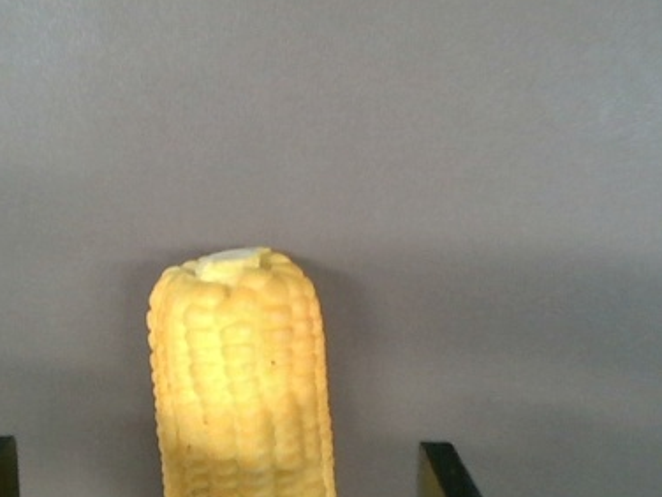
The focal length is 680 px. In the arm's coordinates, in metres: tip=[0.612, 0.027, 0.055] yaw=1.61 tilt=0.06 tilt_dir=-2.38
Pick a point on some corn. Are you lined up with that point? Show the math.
Corn: pixel (243, 418)
Spot straight below the gripper: (229, 432)
Gap right in the image ~ 0.003 m
Gap up in the image ~ 0.004 m
Image right, in the arm's axes = (cos(yaw), sin(yaw)) = (cos(1.61), sin(1.61)) = (-0.039, 0.999)
Image up, in the arm's axes = (-sin(yaw), cos(yaw)) = (-0.999, -0.039)
Move = gap right * image right + gap up * image up = 0.003 * (-0.039, 0.999) + 0.004 * (-0.999, -0.039) = (-0.004, 0.003) m
Goal = tip + move = (0.612, 0.027) + (-0.004, 0.003) = (0.608, 0.030) m
Distance to move = sqrt((-0.004)**2 + 0.003**2) = 0.005 m
Lined up (within 0.02 m)? 0.005 < 0.02, so yes
